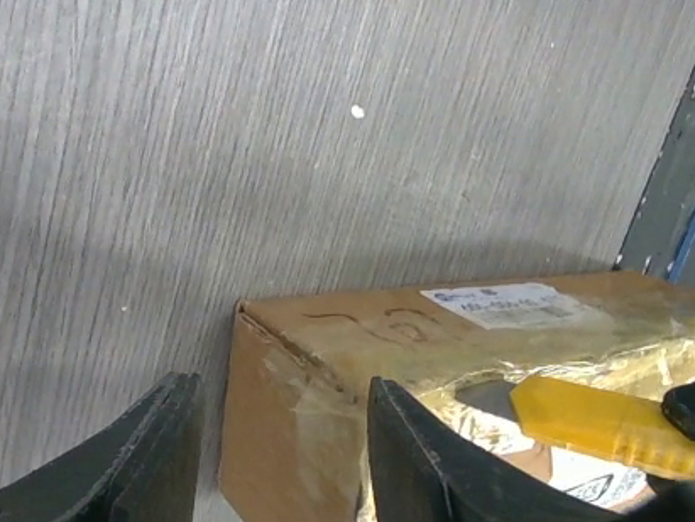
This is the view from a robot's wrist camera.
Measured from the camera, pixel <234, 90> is 18.9 centimeters away.
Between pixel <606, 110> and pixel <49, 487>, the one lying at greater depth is pixel <606, 110>.
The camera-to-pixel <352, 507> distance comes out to 16.5 centimeters.
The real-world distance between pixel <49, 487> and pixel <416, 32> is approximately 18.8 centimeters.
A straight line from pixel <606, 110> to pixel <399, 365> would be 18.3 centimeters long.
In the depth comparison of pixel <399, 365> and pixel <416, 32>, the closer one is pixel <399, 365>.
